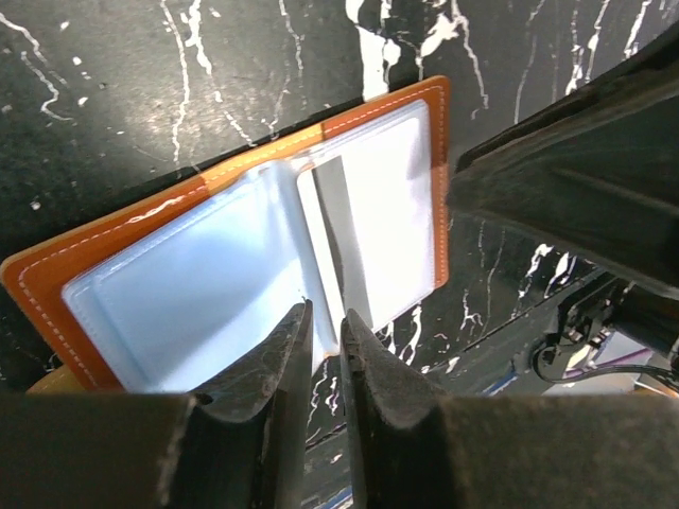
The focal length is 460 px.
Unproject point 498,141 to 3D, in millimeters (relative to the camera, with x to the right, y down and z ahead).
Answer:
(59, -42, 171)

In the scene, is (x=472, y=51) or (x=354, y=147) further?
(x=472, y=51)

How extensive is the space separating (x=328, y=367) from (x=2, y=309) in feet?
0.445

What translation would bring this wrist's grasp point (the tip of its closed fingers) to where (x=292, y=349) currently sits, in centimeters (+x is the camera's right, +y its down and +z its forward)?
(-0.5, 0.2, -4.7)

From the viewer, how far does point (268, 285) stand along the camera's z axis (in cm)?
16.2

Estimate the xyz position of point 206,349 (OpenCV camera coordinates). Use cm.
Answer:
(-4.5, 3.2, 15.2)

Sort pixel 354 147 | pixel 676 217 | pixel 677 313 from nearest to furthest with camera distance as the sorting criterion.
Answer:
1. pixel 676 217
2. pixel 354 147
3. pixel 677 313

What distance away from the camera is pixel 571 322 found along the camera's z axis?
37.9 centimetres

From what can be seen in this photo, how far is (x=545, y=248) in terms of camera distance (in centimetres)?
30.5

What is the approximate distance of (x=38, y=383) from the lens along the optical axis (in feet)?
0.445

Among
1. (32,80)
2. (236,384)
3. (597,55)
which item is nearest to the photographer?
(236,384)

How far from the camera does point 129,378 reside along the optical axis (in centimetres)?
13.6

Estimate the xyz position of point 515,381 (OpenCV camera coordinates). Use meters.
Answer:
(0.145, 0.105, 0.378)

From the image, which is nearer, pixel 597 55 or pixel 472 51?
pixel 472 51

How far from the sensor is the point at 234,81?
13.3cm

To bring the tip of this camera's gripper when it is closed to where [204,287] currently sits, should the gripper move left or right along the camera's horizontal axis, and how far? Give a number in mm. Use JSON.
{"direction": "left", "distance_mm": 38}

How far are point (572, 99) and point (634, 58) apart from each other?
21 mm

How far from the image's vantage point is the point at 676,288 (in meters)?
0.133

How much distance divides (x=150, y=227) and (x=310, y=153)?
0.056 metres

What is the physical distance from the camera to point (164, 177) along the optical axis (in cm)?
13.3

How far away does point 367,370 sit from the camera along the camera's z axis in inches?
3.53

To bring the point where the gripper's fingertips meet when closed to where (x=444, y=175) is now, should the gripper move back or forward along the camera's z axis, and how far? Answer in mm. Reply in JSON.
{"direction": "forward", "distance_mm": 55}

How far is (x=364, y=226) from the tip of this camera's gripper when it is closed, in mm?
47

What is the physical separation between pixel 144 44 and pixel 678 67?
5.36 inches

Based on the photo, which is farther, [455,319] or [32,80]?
[455,319]

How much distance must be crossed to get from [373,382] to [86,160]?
93mm
